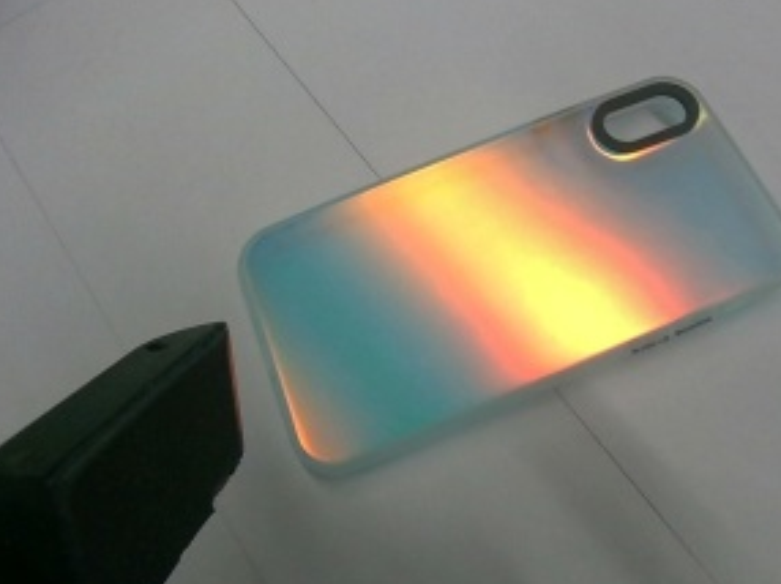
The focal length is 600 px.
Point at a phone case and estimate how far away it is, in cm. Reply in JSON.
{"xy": [569, 241], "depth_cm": 16.9}
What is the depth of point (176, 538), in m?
0.074
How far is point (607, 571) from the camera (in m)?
0.149
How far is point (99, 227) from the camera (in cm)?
18.7
